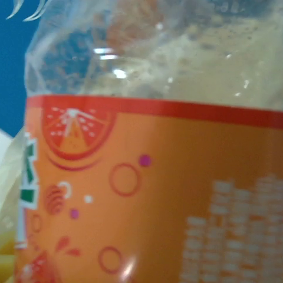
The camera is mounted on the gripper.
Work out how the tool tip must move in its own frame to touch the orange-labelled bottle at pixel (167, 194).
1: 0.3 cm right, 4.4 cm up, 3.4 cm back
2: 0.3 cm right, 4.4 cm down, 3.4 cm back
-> 1
